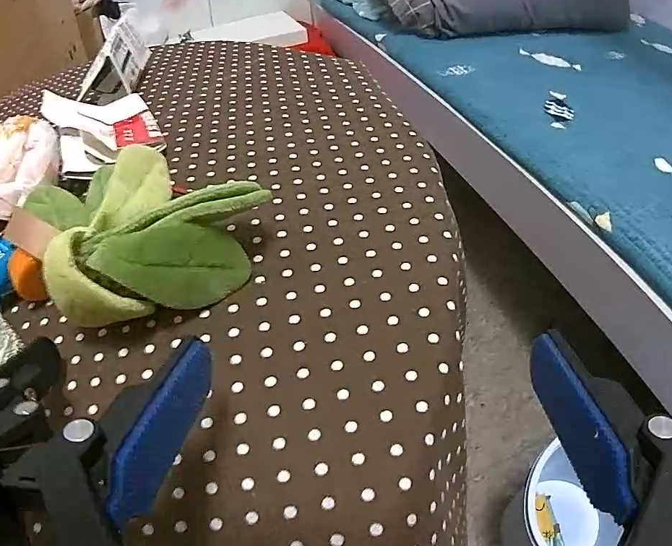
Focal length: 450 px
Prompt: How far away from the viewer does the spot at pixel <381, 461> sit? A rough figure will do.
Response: Depth: 5 in.

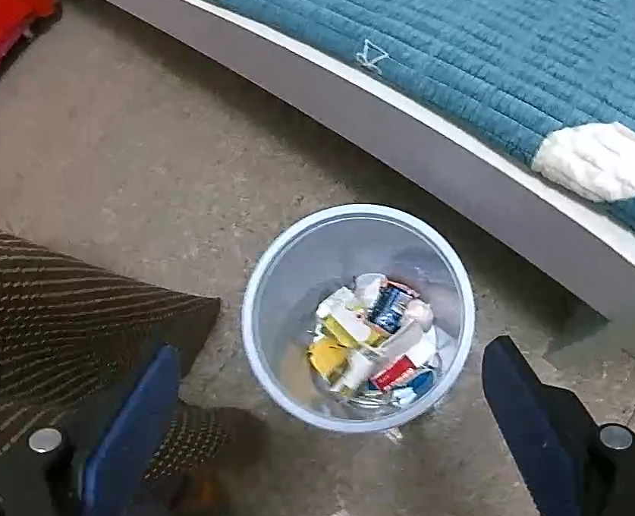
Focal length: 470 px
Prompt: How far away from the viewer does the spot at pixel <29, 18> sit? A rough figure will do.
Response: Depth: 44 in.

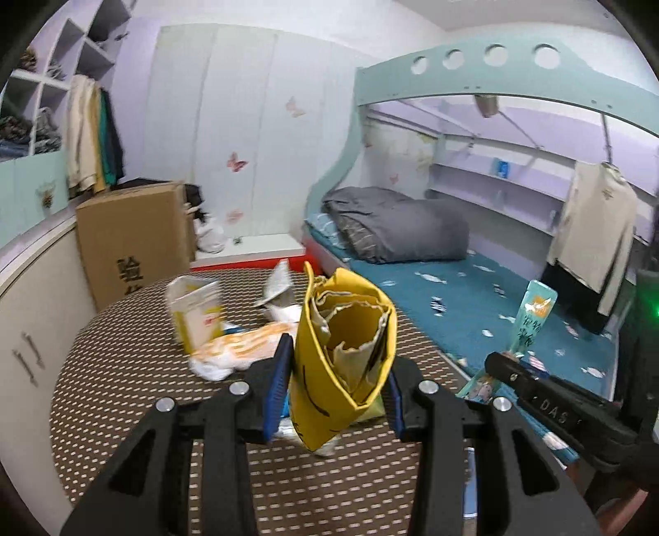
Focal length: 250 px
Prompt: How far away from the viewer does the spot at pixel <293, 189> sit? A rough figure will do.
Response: Depth: 64 in.

